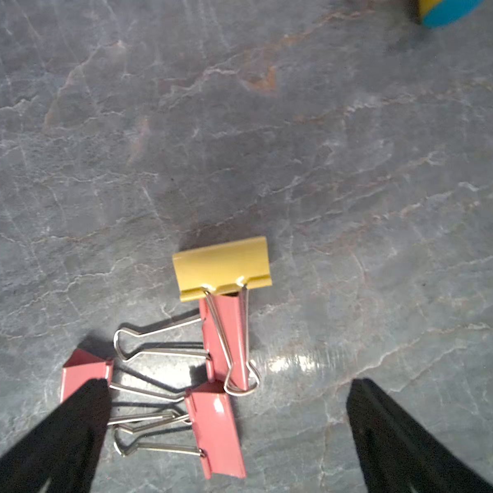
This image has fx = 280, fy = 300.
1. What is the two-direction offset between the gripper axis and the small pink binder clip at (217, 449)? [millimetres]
The gripper should go 6 millimetres to the left and 84 millimetres down.
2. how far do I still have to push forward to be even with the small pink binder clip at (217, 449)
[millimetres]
30 millimetres more.
